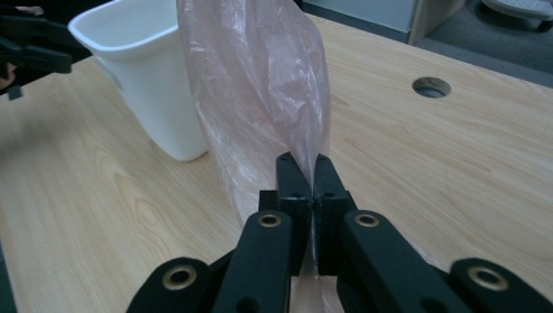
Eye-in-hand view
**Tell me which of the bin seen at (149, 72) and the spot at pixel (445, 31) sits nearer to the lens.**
the bin seen at (149, 72)

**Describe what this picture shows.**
A black gripper pinches a thin, translucent pinkish plastic bag above a light wood-grain table, with a white bin standing behind it on the left.

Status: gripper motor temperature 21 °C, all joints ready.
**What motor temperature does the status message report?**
21 °C

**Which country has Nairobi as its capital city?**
Nairobi is the capital of Kenya.

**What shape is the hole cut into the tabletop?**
Round

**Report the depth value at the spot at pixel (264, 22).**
156 mm

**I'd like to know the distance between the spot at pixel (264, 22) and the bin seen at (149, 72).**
137 mm

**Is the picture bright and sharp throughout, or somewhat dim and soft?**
It is somewhat dim and soft, though the main objects are still clear.

